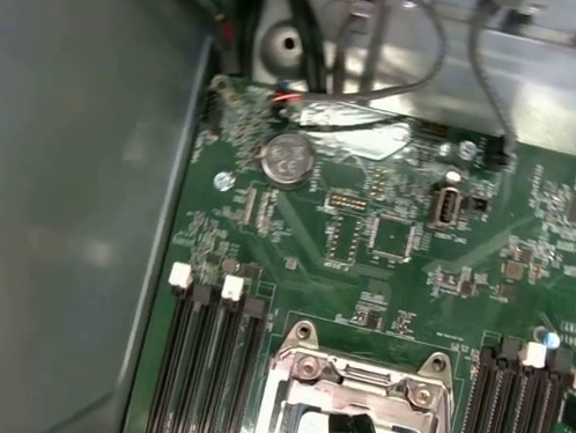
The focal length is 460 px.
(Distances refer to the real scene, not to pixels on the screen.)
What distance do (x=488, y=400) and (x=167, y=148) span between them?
6.23 inches

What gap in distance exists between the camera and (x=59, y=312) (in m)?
0.129

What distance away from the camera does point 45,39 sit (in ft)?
0.333

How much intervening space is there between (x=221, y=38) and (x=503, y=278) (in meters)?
0.142

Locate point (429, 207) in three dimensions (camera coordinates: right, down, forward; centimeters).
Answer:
(5.8, -0.3, 18.4)

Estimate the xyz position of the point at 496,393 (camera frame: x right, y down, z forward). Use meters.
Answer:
(0.082, 0.069, 0.171)

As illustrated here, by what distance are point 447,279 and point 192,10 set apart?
13.3cm

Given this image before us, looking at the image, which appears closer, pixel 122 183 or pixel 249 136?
pixel 122 183

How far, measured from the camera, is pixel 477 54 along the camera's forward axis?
0.664 feet

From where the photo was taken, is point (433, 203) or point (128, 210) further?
point (433, 203)

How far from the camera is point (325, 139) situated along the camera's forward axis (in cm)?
19.1

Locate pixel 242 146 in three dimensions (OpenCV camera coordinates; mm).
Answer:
(-19, -29, 194)

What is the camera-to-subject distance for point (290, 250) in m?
0.187

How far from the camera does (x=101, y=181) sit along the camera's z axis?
0.447ft

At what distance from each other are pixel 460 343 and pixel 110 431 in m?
0.145

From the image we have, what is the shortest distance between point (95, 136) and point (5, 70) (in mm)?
36

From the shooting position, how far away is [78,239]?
0.429 feet

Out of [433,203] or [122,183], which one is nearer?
[122,183]

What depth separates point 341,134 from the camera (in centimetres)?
19.1

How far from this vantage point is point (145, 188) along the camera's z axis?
0.166 meters

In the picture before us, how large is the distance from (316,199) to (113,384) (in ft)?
0.352
